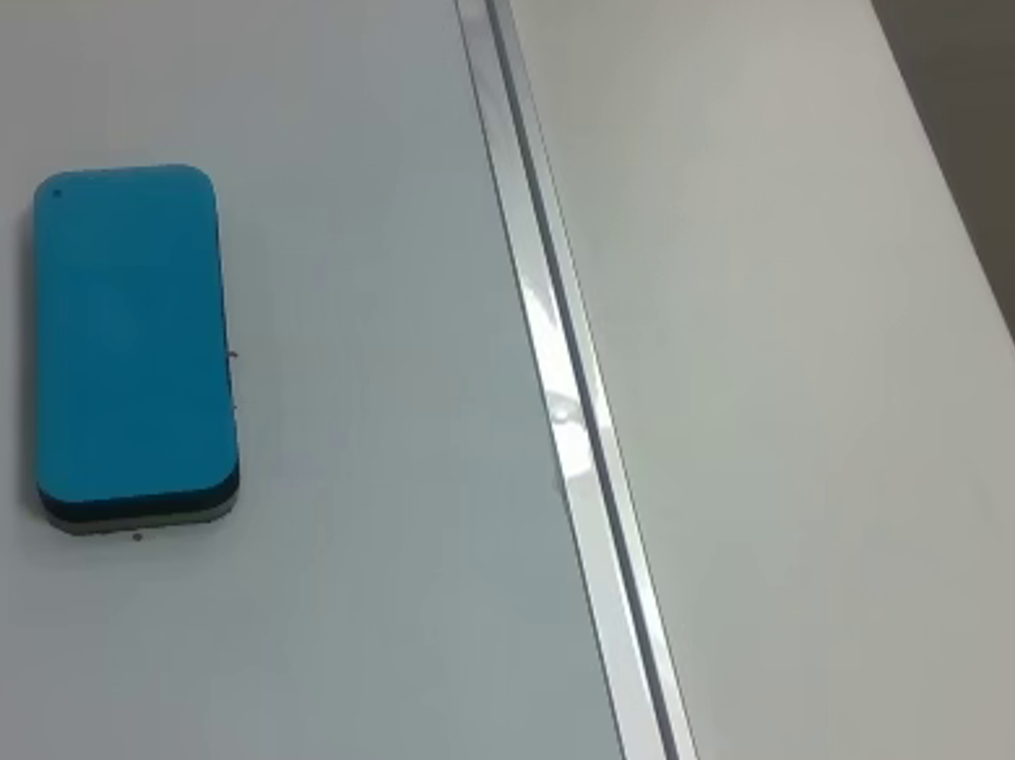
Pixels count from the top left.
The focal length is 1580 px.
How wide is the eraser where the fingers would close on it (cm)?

5.1 centimetres

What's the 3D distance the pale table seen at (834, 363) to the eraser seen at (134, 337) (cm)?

20.3 centimetres

